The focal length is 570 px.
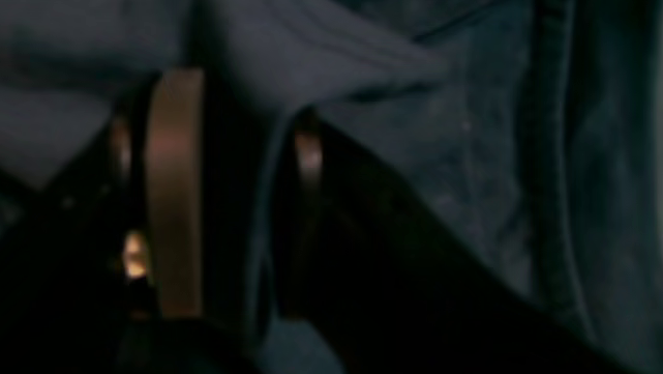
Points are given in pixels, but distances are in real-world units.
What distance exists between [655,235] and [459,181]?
0.046m

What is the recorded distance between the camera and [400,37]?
14.0cm

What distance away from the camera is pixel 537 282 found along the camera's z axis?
144mm

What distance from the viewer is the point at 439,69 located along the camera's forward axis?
14.3 centimetres

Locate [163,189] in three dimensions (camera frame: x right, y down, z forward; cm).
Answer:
(-2.5, 0.0, 8.2)

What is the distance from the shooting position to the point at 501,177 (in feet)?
0.475

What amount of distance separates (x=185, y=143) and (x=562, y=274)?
97 mm

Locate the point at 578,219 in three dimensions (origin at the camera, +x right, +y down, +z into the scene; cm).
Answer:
(5.5, 0.7, 14.2)

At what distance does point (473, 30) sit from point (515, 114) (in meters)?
0.023

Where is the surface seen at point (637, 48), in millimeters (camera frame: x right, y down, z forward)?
(69, -33, 143)

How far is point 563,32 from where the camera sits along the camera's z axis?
0.141m

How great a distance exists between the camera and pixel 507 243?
145 mm

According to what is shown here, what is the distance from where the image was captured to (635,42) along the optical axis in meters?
0.143

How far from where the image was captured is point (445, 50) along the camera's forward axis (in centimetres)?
14.4

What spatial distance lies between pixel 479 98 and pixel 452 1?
2.4 cm

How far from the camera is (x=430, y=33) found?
0.467 ft
